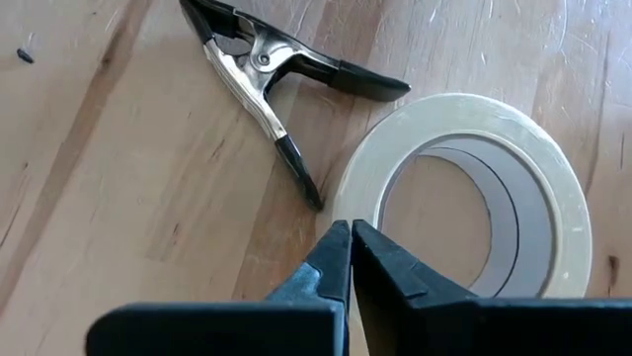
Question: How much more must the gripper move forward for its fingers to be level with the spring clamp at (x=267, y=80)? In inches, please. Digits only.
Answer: 1.7

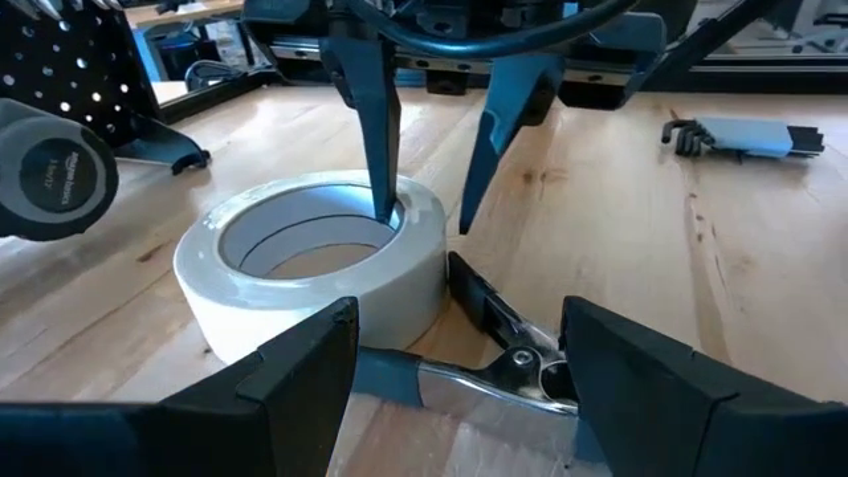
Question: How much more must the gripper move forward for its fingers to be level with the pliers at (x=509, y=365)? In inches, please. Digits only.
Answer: 0.7

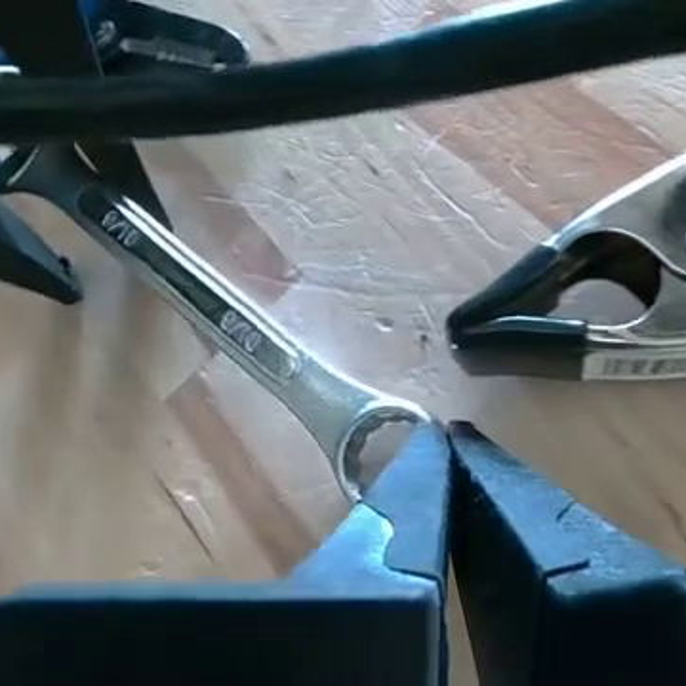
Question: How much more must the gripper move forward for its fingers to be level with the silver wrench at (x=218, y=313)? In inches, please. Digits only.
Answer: 1.0

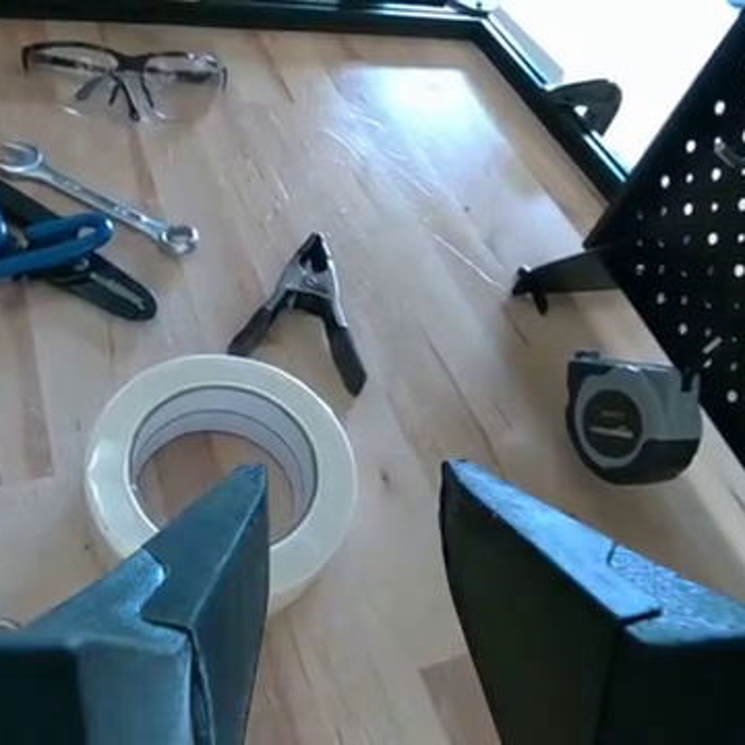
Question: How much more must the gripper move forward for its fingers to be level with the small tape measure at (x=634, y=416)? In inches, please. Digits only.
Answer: 7.4

